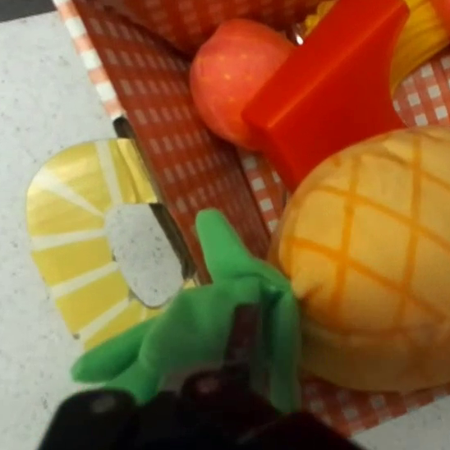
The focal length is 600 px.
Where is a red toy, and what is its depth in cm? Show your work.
Position in the image: (321, 107)
Endpoints: (277, 170), (403, 25)
Size in pixels = sqrt((403 - 277)^2 + (170 - 25)^2) = 192 px
Physical size: about 7.0 cm
Depth = focal length * physical size / size in pixels = 600 * 7.0 / 192 = 21.9 cm
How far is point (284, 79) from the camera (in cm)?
22.4
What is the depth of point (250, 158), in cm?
28.5
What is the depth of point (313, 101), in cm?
21.7
